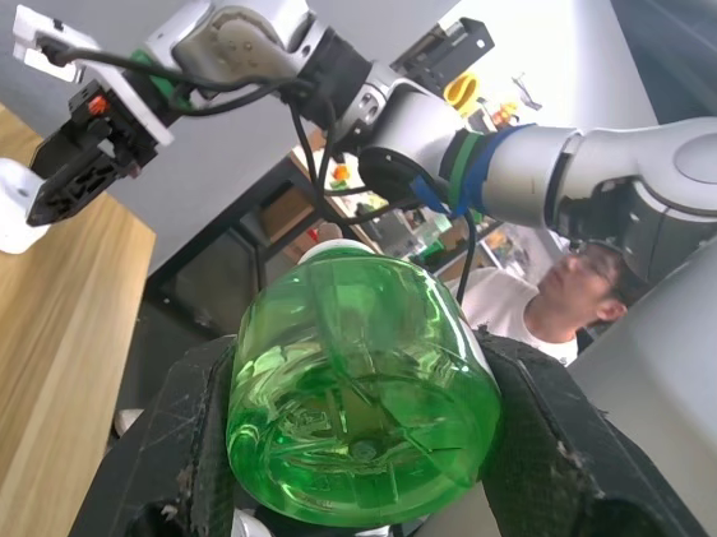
> From this photo, how wide is the green bottle at [356, 389]?
(a) 4 cm
(b) 7 cm
(a)
